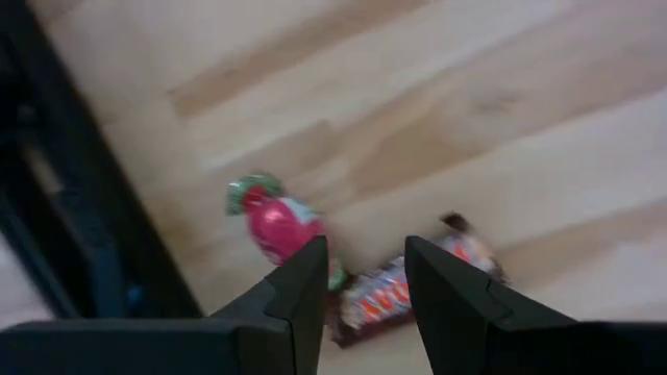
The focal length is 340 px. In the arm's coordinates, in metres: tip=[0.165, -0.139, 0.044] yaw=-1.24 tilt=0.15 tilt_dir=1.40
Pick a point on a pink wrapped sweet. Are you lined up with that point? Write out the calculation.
Pink wrapped sweet: at (277, 225)
Spot straight below the gripper: (373, 197)
Offset right in the picture: about -0.045 m
Offset up in the picture: about -0.010 m
Picture right, in the arm's axes = (cos(yaw), sin(yaw)) = (cos(-1.24), sin(-1.24)) = (0.325, -0.946)
Picture up, in the arm's axes = (-sin(yaw), cos(yaw)) = (0.946, 0.325)
Move = offset right * picture right + offset up * picture up = -0.045 * (0.325, -0.946) + (-0.010) * (0.946, 0.325) = (-0.024, 0.039) m
Target = tip + move = (0.165, -0.139) + (-0.024, 0.039) = (0.141, -0.100) m
Distance to move = sqrt((-0.024)^2 + 0.039^2) = 0.046 m
Lined up (within 0.02 m)? 0.046 >= 0.02, so no
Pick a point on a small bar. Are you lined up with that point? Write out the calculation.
Small bar: at (386, 297)
Spot straight below the gripper: (373, 197)
Offset right in the picture: about 0.008 m
Offset up in the picture: about -0.043 m
Picture right, in the arm's axes = (cos(yaw), sin(yaw)) = (cos(-1.24), sin(-1.24)) = (0.325, -0.946)
Picture up, in the arm's axes = (-sin(yaw), cos(yaw)) = (0.946, 0.325)
Move = offset right * picture right + offset up * picture up = 0.008 * (0.325, -0.946) + (-0.043) * (0.946, 0.325) = (-0.038, -0.022) m
Target = tip + move = (0.165, -0.139) + (-0.038, -0.022) = (0.127, -0.161) m
Distance to move = sqrt((-0.038)^2 + (-0.022)^2) = 0.044 m
Lined up (within 0.02 m)? 0.044 >= 0.02, so no
